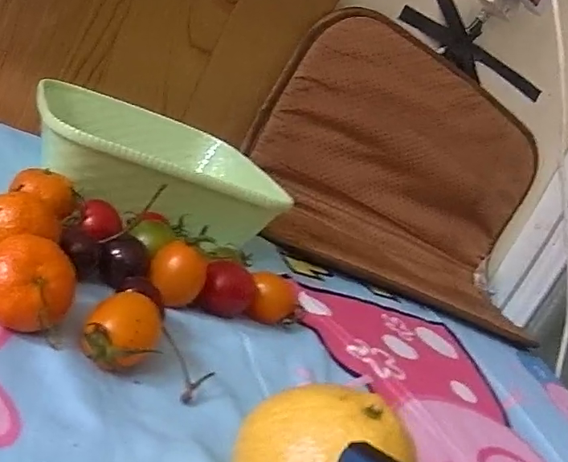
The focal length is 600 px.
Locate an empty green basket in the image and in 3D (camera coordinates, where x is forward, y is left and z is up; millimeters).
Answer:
[142,167], at (338, 80, 37)

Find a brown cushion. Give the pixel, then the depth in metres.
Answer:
[391, 175], 0.655 metres

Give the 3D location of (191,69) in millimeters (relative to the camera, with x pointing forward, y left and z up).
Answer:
(549, 82, 154)

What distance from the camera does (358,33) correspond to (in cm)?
57.4

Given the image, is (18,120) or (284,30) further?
(284,30)

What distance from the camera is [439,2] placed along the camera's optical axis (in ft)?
1.976

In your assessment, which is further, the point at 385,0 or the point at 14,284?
the point at 385,0

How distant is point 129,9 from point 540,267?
1.963ft

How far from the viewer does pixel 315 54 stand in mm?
569

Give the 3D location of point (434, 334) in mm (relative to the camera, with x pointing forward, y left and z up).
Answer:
(486, -127, -83)

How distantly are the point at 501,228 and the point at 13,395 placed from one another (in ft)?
2.306

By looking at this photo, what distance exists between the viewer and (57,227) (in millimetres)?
253

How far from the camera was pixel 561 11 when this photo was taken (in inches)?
26.37

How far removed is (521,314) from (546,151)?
220 mm

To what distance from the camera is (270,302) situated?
33.1cm

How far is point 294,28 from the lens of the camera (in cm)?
56.0

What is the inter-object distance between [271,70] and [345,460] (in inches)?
19.24

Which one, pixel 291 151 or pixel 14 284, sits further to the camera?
pixel 291 151

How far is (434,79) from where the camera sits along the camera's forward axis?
62.0 cm
